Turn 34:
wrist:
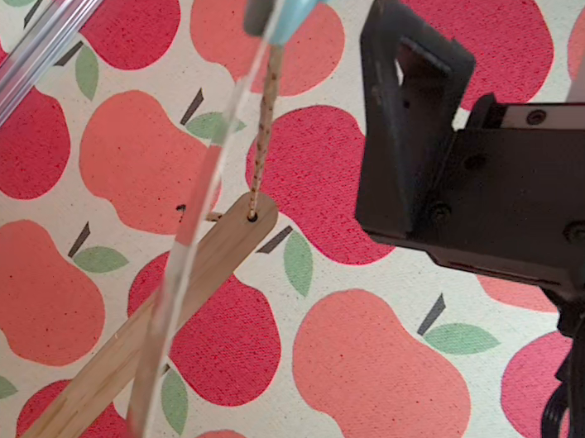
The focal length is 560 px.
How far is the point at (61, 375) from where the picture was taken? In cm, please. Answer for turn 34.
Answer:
60.3
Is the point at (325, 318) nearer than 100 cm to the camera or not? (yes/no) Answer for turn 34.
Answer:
Yes
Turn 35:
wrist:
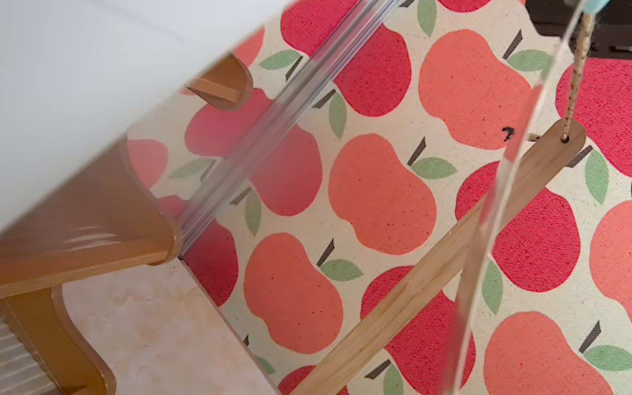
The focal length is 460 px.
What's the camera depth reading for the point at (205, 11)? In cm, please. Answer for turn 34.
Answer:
70.1
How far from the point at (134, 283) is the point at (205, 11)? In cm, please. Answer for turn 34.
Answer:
32.0
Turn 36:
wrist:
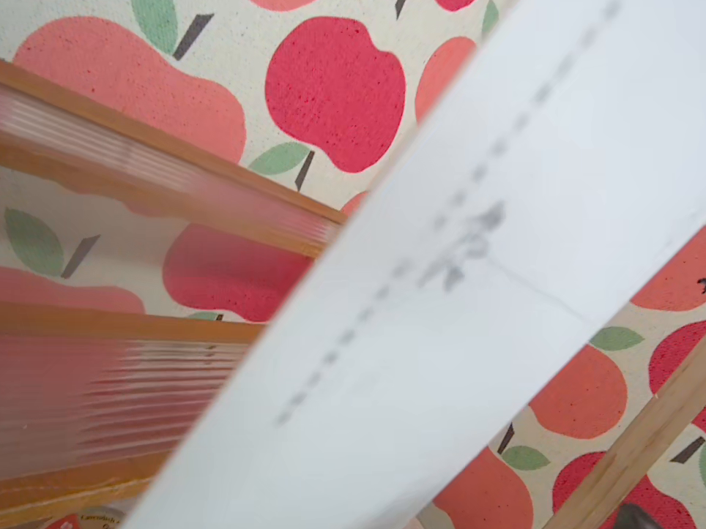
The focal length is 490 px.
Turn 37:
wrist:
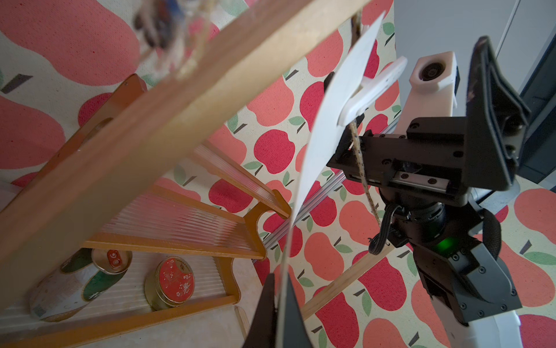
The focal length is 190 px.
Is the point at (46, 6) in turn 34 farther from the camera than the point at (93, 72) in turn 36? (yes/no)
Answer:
Yes
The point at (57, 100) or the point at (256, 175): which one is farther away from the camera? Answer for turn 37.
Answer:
point at (256, 175)
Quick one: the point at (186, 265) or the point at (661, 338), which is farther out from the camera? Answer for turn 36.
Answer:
point at (661, 338)
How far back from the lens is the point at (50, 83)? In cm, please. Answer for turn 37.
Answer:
31.6
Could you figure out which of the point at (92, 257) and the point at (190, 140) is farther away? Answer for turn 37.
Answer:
point at (92, 257)
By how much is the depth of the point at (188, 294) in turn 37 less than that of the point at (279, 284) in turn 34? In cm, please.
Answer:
22.3
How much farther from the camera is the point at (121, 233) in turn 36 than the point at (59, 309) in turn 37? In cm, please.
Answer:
20.0
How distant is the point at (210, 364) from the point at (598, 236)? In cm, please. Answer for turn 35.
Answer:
51.9
